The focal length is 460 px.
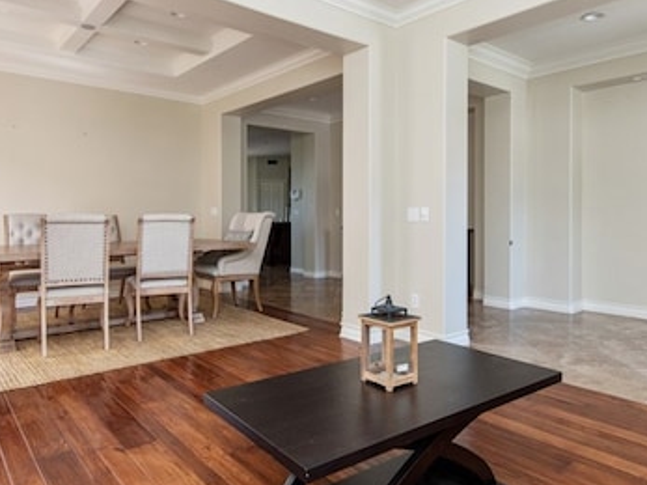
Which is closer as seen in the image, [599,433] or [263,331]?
[599,433]

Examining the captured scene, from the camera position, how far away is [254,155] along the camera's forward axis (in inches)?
432

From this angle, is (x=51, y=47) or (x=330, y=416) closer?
(x=330, y=416)

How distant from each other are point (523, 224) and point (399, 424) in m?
4.56

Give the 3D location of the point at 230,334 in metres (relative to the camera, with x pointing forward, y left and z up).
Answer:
(3.97, 0.81, -0.77)

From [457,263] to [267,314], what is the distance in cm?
212

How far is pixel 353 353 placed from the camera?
139 inches

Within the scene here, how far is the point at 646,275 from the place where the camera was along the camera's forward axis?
483cm

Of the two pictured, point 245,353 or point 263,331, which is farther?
point 263,331

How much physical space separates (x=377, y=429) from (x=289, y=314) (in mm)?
3579

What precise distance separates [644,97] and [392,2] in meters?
2.91

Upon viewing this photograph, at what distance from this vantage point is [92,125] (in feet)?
17.9

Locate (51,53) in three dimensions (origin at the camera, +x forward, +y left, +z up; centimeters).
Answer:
(471, 294, 205)

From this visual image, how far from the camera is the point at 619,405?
266 cm

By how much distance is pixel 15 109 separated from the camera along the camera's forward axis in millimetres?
4865

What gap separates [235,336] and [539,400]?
228 cm

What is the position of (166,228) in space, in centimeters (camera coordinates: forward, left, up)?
(372, 129, 13)

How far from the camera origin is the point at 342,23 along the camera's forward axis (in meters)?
3.49

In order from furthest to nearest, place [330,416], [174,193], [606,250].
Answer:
[174,193] > [606,250] > [330,416]

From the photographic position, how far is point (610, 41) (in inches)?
174

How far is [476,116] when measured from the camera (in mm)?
5941

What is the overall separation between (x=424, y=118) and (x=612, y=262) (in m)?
2.85

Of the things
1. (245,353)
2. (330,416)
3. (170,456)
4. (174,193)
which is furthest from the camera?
(174,193)
